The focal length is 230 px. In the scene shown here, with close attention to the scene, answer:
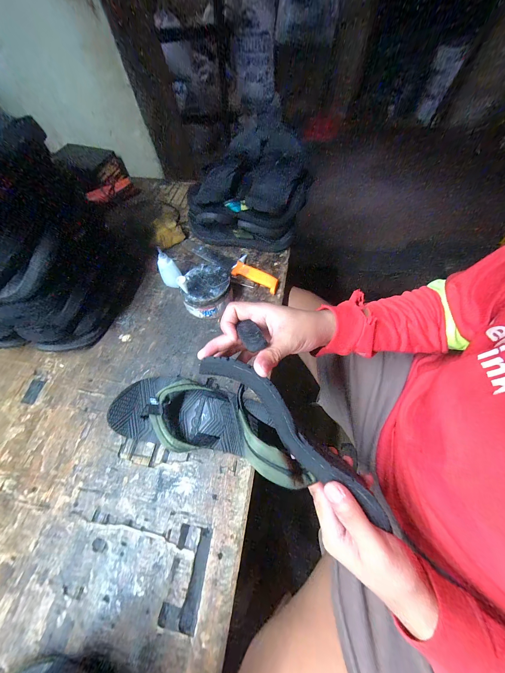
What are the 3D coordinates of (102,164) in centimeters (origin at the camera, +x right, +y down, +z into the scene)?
(-44.0, -50.7, 67.3)

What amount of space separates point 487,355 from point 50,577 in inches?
23.69

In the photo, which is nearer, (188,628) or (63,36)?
(188,628)

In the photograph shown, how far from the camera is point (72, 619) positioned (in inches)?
11.29

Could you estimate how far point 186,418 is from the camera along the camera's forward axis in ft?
1.18

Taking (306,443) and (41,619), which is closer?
(306,443)

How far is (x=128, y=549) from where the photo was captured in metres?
0.32

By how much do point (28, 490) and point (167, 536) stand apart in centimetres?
23.4

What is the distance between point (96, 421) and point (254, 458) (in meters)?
0.33

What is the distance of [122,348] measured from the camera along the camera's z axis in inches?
18.10

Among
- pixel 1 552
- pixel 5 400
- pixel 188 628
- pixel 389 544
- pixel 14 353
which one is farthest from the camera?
pixel 14 353

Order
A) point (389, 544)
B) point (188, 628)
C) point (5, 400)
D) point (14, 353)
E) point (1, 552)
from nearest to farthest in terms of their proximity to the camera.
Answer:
point (389, 544)
point (188, 628)
point (1, 552)
point (5, 400)
point (14, 353)

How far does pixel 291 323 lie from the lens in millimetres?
261

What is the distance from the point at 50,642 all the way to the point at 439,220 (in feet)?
2.72

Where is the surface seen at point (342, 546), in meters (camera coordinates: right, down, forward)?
(0.085, 0.199, 0.216)

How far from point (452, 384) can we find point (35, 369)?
27.28 inches

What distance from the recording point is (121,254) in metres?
0.55

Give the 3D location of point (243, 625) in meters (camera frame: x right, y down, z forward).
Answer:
(-0.012, 0.400, 0.316)

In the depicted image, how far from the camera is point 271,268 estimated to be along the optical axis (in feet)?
1.76

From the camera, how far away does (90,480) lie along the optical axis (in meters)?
0.36

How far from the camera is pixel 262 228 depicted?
0.51m

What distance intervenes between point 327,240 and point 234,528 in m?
0.56

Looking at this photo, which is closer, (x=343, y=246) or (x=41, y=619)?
(x=41, y=619)
